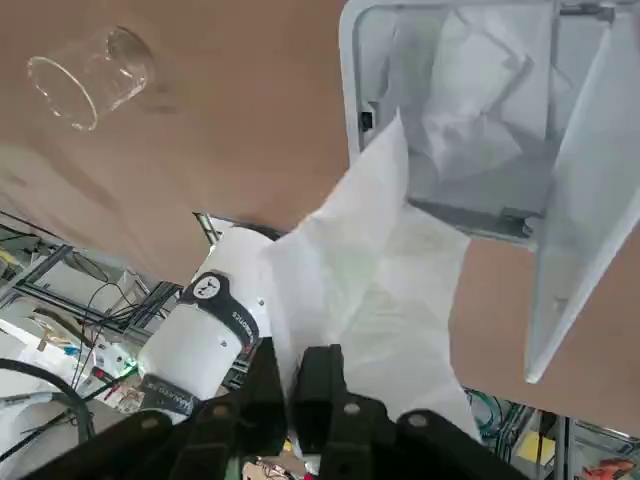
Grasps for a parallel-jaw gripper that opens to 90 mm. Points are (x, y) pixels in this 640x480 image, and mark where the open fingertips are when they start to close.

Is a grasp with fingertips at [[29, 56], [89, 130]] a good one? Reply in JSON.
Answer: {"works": false, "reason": "misses"}

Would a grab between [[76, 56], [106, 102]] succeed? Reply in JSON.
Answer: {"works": false, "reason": "too_narrow"}

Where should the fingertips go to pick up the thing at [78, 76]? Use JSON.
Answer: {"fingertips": [[58, 36], [112, 120]]}

